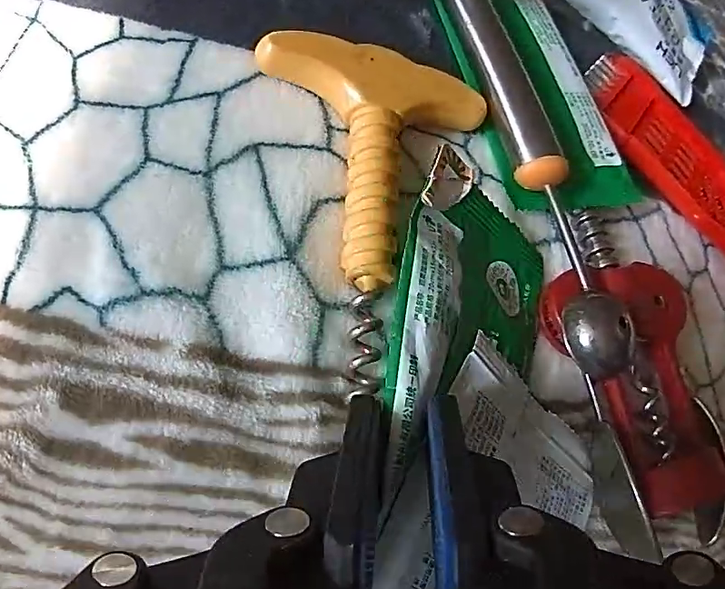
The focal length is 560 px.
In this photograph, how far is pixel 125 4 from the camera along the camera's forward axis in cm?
14.9

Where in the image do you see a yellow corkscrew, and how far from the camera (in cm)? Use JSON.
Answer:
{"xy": [368, 112], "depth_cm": 15.5}

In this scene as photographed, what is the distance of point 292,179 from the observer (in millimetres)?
152

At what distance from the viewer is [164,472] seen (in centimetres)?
11.6

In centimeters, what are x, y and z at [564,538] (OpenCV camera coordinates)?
(2.9, 3.6, 7.4)

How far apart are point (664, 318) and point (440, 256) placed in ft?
0.295

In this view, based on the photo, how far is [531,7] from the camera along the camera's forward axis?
217mm

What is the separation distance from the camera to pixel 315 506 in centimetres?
9.0

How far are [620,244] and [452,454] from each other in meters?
0.134

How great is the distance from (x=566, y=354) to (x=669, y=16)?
0.216 meters

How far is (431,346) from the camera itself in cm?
13.2

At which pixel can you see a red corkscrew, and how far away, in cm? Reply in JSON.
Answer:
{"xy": [642, 376], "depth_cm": 16.4}

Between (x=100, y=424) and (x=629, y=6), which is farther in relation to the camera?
(x=629, y=6)

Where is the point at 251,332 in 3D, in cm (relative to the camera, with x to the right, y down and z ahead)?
(-2.7, 0.9, 13.5)

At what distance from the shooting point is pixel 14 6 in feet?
0.439

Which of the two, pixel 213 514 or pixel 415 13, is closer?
pixel 213 514

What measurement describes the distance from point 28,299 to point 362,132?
3.91 inches

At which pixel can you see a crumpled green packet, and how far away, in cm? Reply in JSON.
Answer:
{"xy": [468, 276], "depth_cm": 14.8}

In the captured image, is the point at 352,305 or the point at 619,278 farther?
the point at 619,278

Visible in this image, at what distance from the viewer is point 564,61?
8.14 inches
